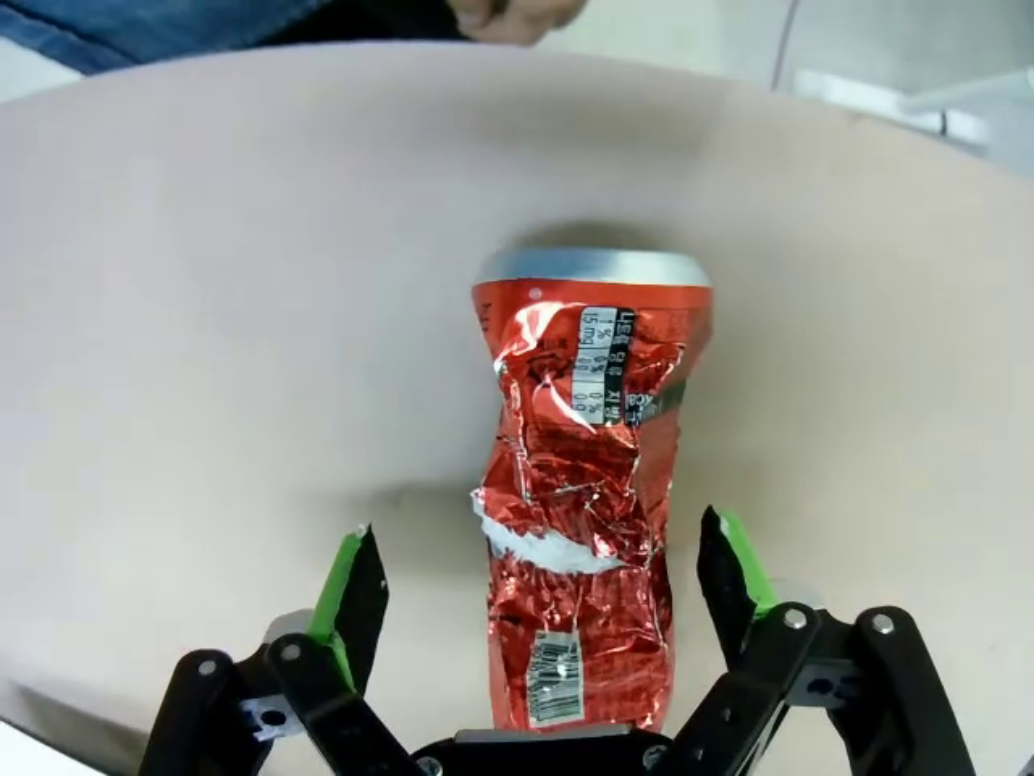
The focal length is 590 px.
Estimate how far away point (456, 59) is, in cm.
13.4
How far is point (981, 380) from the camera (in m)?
0.150
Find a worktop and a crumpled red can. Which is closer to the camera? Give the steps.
Worktop: at (196, 290), depth ≈ 15.3 cm
Crumpled red can: at (582, 534), depth ≈ 11.8 cm
Compare the depths: 11.8 < 15.3
Closer: crumpled red can
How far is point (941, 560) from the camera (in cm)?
16.9
